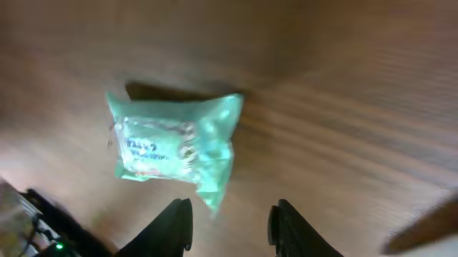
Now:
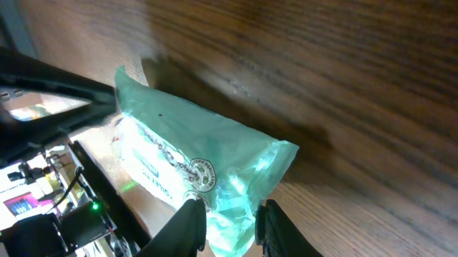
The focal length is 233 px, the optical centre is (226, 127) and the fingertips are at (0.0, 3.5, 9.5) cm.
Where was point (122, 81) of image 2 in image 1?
[114, 101]
